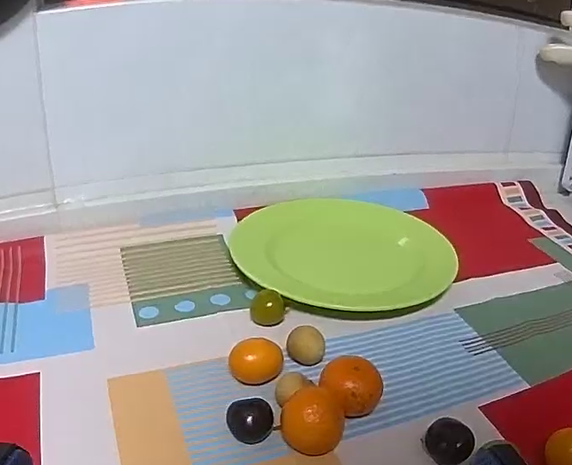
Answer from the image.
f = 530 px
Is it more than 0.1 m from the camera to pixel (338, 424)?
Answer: Yes.
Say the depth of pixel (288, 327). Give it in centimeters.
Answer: Pixel (288, 327) sits about 41.5 cm away.
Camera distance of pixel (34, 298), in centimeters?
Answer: It's about 43.5 cm away.
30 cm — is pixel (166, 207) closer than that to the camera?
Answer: No.
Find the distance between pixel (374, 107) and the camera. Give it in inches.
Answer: Its depth is about 23.9 in.
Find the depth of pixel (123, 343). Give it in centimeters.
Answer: Approximately 38.5 cm.
